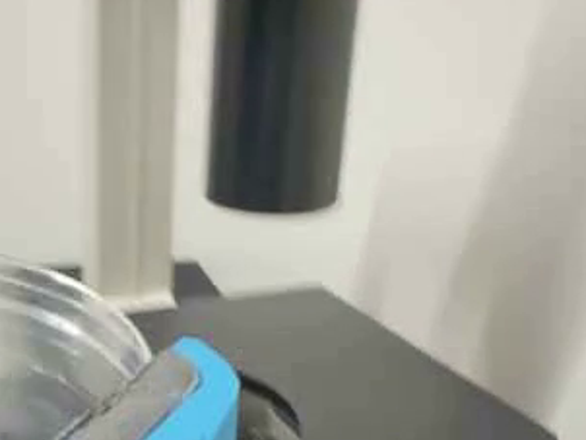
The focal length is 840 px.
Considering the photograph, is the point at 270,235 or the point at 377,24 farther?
the point at 270,235

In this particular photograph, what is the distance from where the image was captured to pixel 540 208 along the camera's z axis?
0.41 m

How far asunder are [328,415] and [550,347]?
15.3 centimetres

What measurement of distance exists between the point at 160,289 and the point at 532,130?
19.3 centimetres

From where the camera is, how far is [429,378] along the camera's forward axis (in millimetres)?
334

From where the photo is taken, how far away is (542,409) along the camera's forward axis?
1.362ft

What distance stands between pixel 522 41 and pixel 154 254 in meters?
0.20

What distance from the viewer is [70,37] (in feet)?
2.88

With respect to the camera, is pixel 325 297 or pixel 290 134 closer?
pixel 290 134

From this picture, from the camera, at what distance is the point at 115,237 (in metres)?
0.40

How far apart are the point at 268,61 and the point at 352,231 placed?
1.112 feet

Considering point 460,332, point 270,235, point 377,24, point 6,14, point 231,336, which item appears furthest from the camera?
point 6,14

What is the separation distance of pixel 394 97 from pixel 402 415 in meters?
0.26

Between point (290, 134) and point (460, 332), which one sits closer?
point (290, 134)

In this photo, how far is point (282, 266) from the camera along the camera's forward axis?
677 mm

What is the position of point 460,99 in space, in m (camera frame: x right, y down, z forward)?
(0.087, -0.063, 0.462)

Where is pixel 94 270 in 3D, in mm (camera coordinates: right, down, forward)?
(-96, 24, 400)

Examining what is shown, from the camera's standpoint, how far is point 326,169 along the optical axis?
0.865 ft

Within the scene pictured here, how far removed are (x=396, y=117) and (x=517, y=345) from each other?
16.0 centimetres

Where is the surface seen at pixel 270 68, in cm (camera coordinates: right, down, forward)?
(-0.7, -4.3, 24.8)

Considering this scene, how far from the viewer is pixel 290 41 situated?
0.24 metres

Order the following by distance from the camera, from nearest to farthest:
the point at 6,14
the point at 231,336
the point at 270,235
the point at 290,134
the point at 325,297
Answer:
the point at 290,134 → the point at 231,336 → the point at 325,297 → the point at 270,235 → the point at 6,14

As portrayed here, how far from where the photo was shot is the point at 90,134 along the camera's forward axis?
0.39 metres
